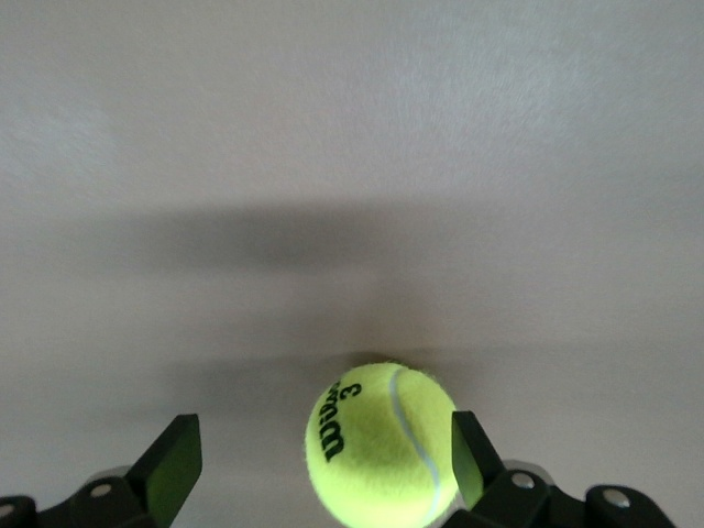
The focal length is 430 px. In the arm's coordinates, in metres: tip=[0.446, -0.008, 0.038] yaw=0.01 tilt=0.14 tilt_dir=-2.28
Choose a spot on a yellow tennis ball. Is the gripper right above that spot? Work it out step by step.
Yellow tennis ball: pixel (382, 443)
Where the gripper would land: (328, 413)
Error right in the image ≈ 0.021 m
Error up in the image ≈ -0.004 m
Image right, in the arm's axes = (cos(yaw), sin(yaw)) = (cos(0.01), sin(0.01)) = (1.000, 0.010)
Image up, in the arm's axes = (-sin(yaw), cos(yaw)) = (-0.010, 1.000)
Move = error right × image right + error up × image up = 0.021 × (1.000, 0.010) + (-0.004) × (-0.010, 1.000) = (0.021, -0.004) m
New position = tip + move = (0.446, -0.008) + (0.021, -0.004) = (0.467, -0.012) m
Length of the move = √(0.021² + (-0.004)²) = 0.021 m
Lined up (within 0.02 m)? 0.021 ≥ 0.02, so no
